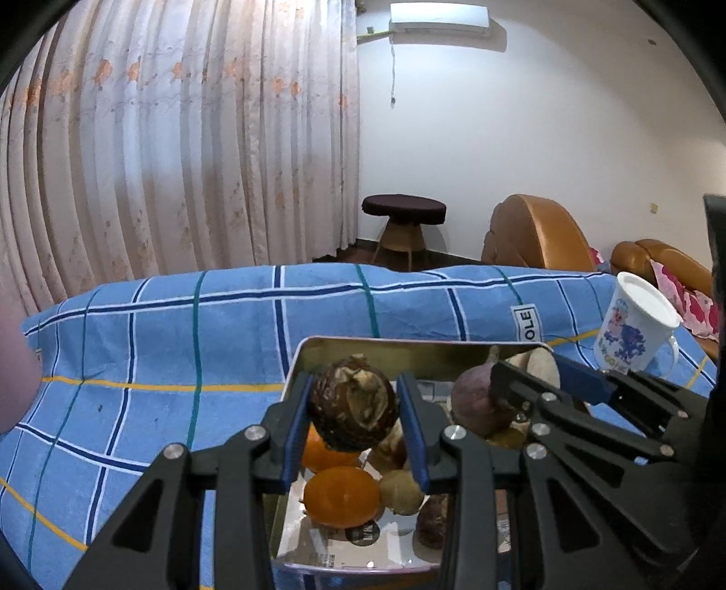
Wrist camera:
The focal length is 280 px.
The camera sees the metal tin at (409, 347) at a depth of 7.8 in.
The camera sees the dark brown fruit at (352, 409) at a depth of 3.8 in.
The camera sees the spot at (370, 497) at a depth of 4.5 in.
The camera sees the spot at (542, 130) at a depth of 59.1 in.
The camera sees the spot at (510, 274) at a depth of 10.5 in.
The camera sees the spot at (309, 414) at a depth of 4.0 in.
